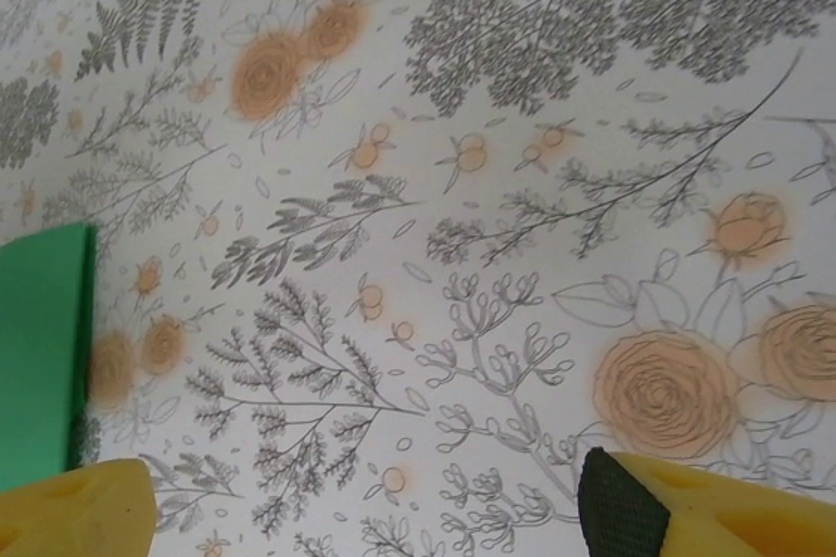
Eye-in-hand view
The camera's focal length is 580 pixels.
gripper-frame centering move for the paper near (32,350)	Left: 18.7 centimetres, down: 11.3 centimetres.
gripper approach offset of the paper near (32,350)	20.7 centimetres.
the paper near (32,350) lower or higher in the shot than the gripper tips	Higher.
